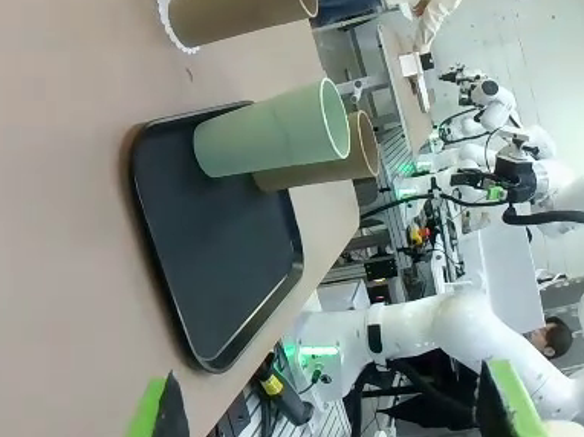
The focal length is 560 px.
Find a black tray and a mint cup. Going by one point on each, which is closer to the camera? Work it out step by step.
Black tray: pixel (220, 236), depth: about 62.2 cm
Mint cup: pixel (300, 127), depth: about 54.9 cm
Comparison: 54.9 < 62.2
Answer: mint cup
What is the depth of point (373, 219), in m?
2.681
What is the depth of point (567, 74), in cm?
492.2
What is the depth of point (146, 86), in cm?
54.3
